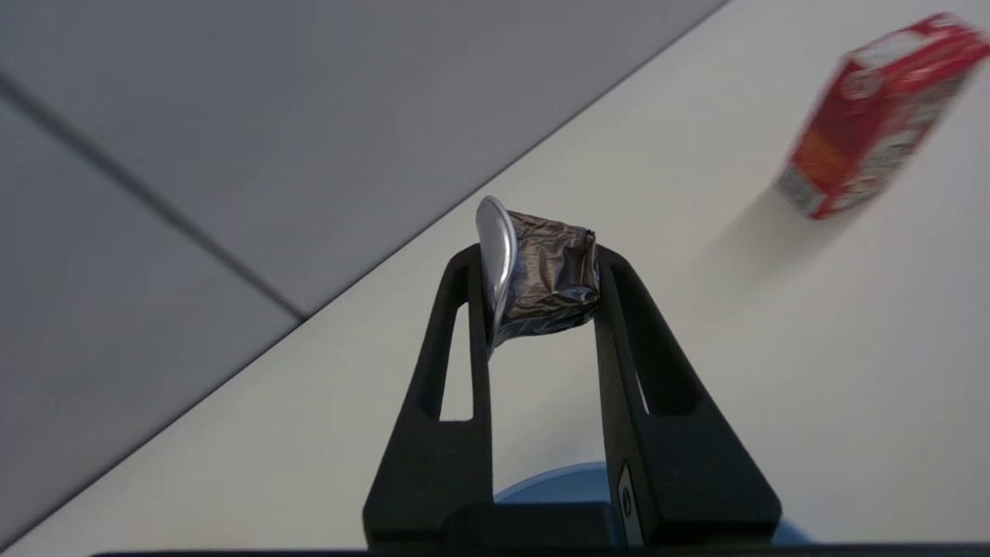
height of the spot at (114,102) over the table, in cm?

15.4 cm.

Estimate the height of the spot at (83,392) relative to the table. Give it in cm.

5.6 cm.

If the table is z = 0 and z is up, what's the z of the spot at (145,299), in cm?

7.9 cm.

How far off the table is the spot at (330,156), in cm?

8.6 cm.

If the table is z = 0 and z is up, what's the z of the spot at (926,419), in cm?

0.0 cm.

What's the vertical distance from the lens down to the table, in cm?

25.2 cm.

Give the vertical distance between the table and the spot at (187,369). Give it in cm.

2.7 cm.

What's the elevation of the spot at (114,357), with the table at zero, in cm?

6.3 cm.

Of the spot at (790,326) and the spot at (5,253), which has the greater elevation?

The spot at (5,253).

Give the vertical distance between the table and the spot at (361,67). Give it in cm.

11.6 cm.

